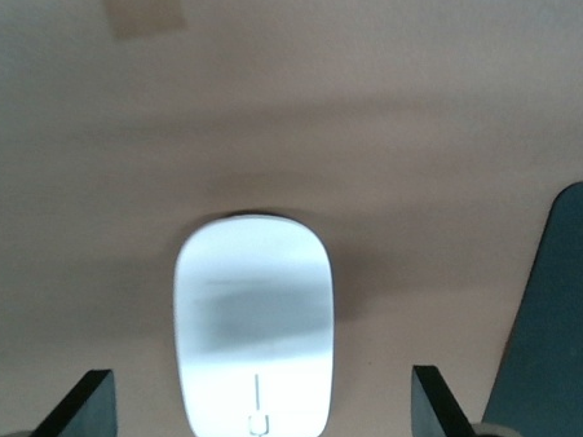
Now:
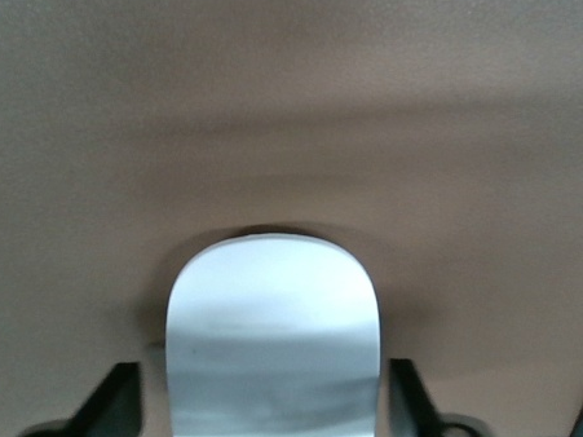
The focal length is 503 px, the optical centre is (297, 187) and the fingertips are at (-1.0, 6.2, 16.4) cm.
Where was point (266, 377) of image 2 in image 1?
[249, 320]
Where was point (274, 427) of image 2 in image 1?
[254, 360]
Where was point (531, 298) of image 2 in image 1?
[452, 264]
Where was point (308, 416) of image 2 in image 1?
[280, 353]
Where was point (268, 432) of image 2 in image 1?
[251, 361]
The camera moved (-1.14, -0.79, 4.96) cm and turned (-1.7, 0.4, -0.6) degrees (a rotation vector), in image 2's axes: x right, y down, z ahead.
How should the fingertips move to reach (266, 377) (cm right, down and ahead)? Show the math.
Same point in image 1: (249, 320)
Lens distortion: small
Corrected for the turn = (249, 320) rotated by (1.7, -0.4, 0.6) degrees = (245, 304)
Disparity in y = 304 − 377 = -73 px
Pixels from centre = 304 − 187 = 117 px
Depth = (focal length × move down − pixels from centre × move ahead) ÷ disparity = (503 × (-0.79) − 117 × 4.96) ÷ (-73) = (-397.37 − 580.32) ÷ (-73) = -977.69 ÷ (-73) = 13.4 cm
Right of the camera = (x − centre x) × depth ÷ focal length = (266 − 297) × 13.4 ÷ 503 = -0.8 cm
Down from the camera = (y − centre y) × depth ÷ focal length = (377 − 187) × 13.4 ÷ 503 = 5.1 cm
Offset = (right, down, depth) − fingertips = (-0.8, 5.1, 13.4) − (-1.0, 6.2, 16.4) = (0.2, -1.1, -3.0) cm
Would closing now pinch that exact spot? maybe
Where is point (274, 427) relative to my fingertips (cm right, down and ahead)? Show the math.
Same point in image 1: (254, 360)
Lens distortion: small
Corrected for the turn = (254, 360) rotated by (1.7, -0.4, 0.6) degrees = (249, 343)
Disparity in y = 343 − 427 = -84 px
Pixels from centre = 343 − 187 = 156 px
Depth = (focal length × move down − pixels from centre × move ahead) ÷ disparity = (503 × (-0.79) − 156 × 4.96) ÷ (-84) = (-397.37 − 773.76) ÷ (-84) = -1171.13 ÷ (-84) = 13.9 cm
Right of the camera = (x − centre x) × depth ÷ focal length = (274 − 297) × 13.9 ÷ 503 = -0.6 cm
Down from the camera = (y − centre y) × depth ÷ focal length = (427 − 187) × 13.9 ÷ 503 = 6.6 cm
Offset = (right, down, depth) − fingertips = (-0.6, 6.6, 13.9) − (-1.0, 6.2, 16.4) = (0.4, 0.4, -2.5) cm
Would closing now pinch that exact spot? maybe
